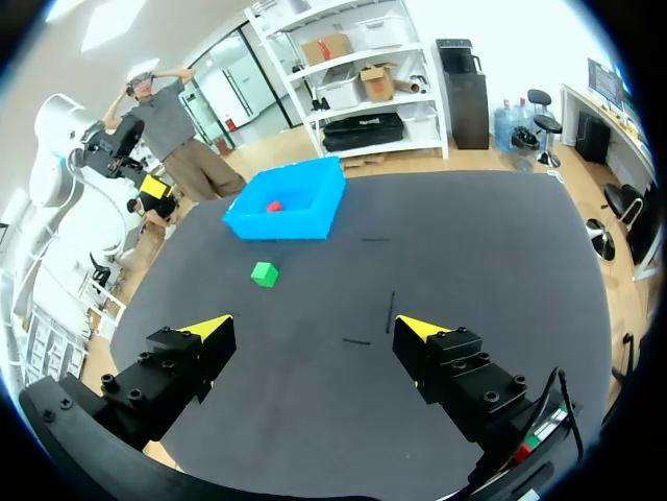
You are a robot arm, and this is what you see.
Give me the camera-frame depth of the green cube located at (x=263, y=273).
0.351 m.

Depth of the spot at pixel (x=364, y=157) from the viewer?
1.840 m.

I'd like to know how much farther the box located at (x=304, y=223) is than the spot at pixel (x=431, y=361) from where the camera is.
0.298 m.

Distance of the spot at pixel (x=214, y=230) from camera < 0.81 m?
Yes.

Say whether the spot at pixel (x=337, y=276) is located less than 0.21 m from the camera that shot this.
No.

